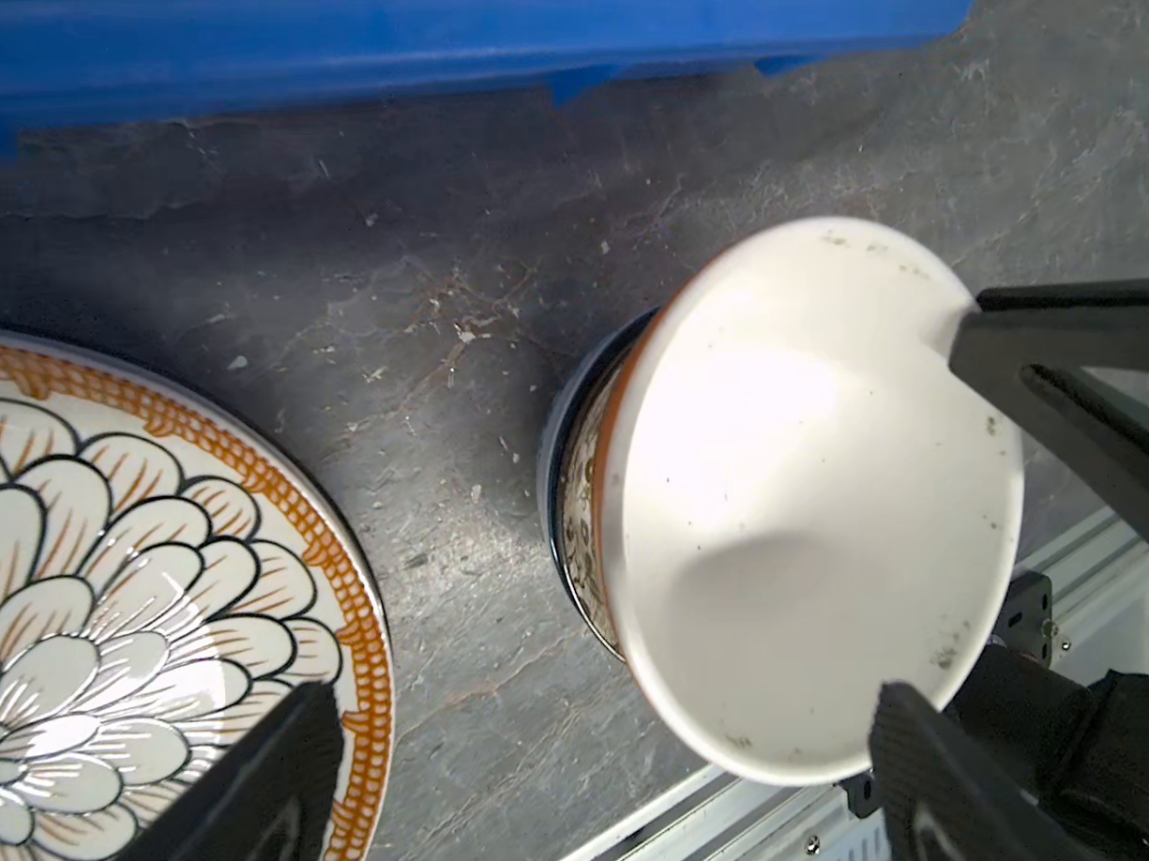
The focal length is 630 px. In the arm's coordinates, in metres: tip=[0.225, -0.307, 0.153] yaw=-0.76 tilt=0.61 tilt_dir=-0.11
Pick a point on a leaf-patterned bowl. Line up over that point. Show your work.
Leaf-patterned bowl: at (22, 576)
Where the gripper would land: (391, 479)
Error right in the picture ~ -0.094 m
Error up in the picture ~ -0.007 m
Picture right, in the arm's axes = (cos(yaw), sin(yaw)) = (cos(-0.76), sin(-0.76)) = (0.725, -0.689)
Picture up, in the arm's axes = (-sin(yaw), cos(yaw)) = (0.689, 0.725)
Move = error right * picture right + error up * picture up = -0.094 * (0.725, -0.689) + (-0.007) * (0.689, 0.725) = (-0.073, 0.060) m
New position = tip + move = (0.225, -0.307) + (-0.073, 0.060) = (0.152, -0.247) m
Length of the move = sqrt((-0.073)**2 + 0.060**2) = 0.094 m
Already lined up (within 0.02 m)? 0.094 >= 0.02, so no
